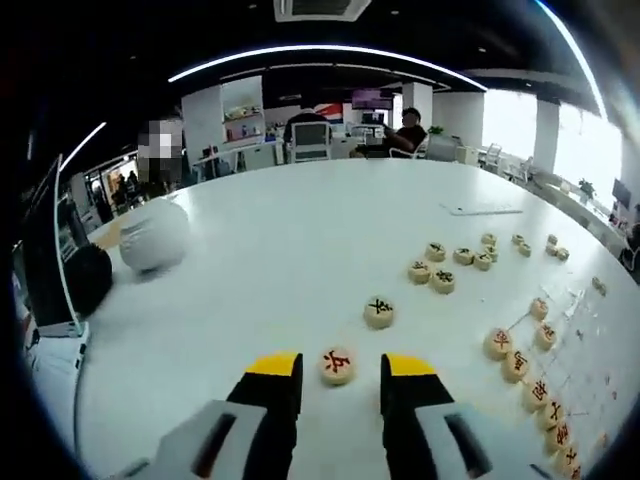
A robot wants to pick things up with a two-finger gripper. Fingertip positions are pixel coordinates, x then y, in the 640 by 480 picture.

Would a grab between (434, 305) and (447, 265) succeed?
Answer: Yes

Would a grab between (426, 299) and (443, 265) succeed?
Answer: Yes

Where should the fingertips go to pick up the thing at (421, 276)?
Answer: [[400, 265], [462, 292]]

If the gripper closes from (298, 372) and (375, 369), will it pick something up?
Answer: Yes

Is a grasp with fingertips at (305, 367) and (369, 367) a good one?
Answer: Yes

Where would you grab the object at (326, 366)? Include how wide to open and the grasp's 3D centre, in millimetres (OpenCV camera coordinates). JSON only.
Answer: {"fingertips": [[305, 368], [368, 364]], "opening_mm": 44, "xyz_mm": [1, 76, 135]}

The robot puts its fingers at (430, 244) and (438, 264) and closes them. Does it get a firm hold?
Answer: Yes

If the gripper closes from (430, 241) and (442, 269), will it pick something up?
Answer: Yes

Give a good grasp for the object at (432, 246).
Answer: [[426, 240], [444, 269]]

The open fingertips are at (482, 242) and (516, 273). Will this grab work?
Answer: No

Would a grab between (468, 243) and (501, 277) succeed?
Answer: Yes

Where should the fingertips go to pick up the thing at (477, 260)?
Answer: [[467, 243], [496, 278]]

